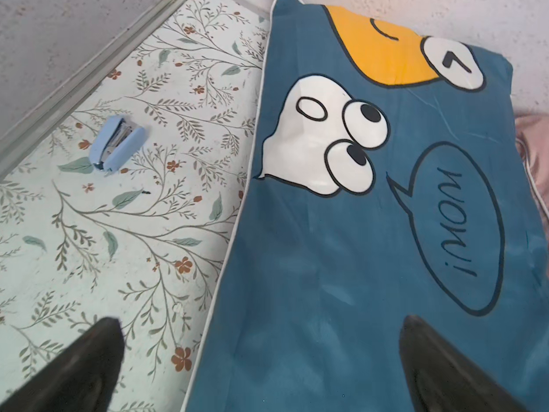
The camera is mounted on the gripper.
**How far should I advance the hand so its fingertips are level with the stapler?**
22.7 centimetres

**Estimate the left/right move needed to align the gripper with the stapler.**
17.0 centimetres to the left

